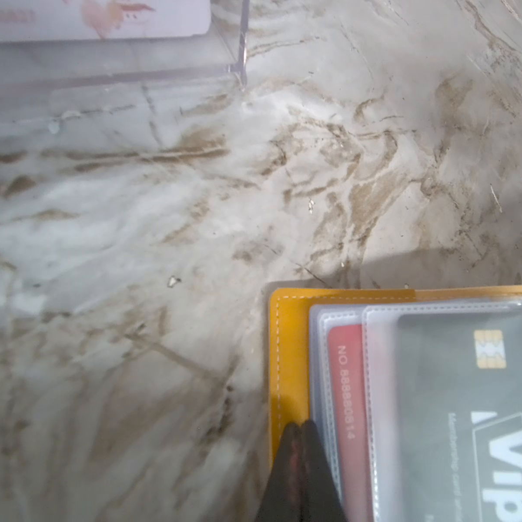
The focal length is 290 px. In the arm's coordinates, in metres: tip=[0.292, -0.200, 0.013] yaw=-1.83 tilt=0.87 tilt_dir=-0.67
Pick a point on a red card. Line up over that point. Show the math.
Red card: pixel (346, 384)
Where the gripper would land: (287, 441)
Offset right in the picture ≈ 0.013 m
Offset up in the picture ≈ 0.017 m
Picture right, in the arm's axes = (cos(yaw), sin(yaw)) = (cos(-1.83), sin(-1.83)) = (-0.256, -0.967)
Picture up, in the arm's axes = (-sin(yaw), cos(yaw)) = (0.967, -0.256)
Move = offset right · picture right + offset up · picture up = 0.013 · (-0.256, -0.967) + 0.017 · (0.967, -0.256) = (0.013, -0.017) m
New position = tip + move = (0.292, -0.200) + (0.013, -0.017) = (0.305, -0.217) m
Distance to move = √(0.013² + (-0.017)²) = 0.021 m
Lined up already (within 0.02 m)? 0.021 ≥ 0.02, so no
